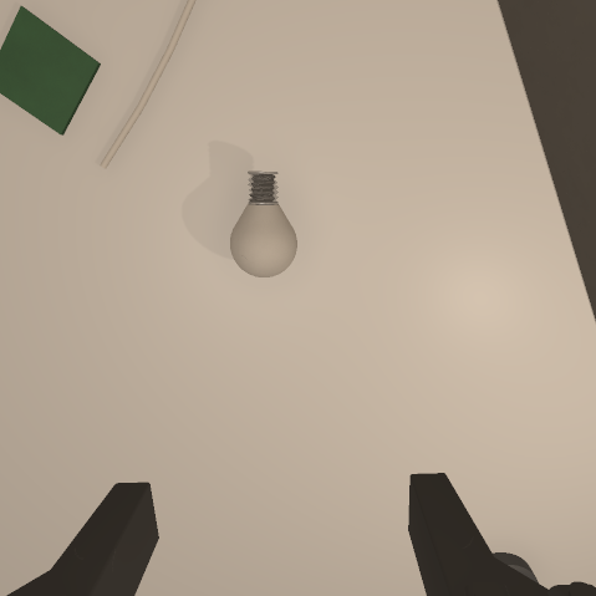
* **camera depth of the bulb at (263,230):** 0.351 m.
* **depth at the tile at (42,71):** 0.366 m.
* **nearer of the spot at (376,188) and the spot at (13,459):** The spot at (376,188).
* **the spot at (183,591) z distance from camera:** 0.521 m.
